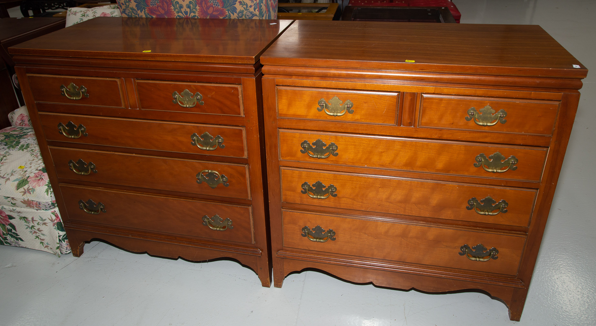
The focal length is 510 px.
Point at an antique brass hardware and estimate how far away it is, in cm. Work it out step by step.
Location: (496, 162)
Opposite edges: (474, 163), (516, 163)
Size in pixels = 516 - 474 = 42 px
Actual size ~ 12.1 cm
Distance from the camera = focal length * actual size / size in pixels = 510 * 12.1 / 42 = 146.9 cm
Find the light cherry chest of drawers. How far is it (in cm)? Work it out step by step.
Location: (416, 151)
Opposite edges: (268, 154), (564, 149)
Size in pixels = sqrt((564 - 268)**2 + (154 - 149)**2) = 296 px
Actual size ~ 89.1 cm
Distance from the camera = focal length * actual size / size in pixels = 510 * 89.1 / 296 = 153.5 cm
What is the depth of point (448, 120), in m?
1.440
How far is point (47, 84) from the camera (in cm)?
168.5
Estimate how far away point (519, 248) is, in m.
1.576
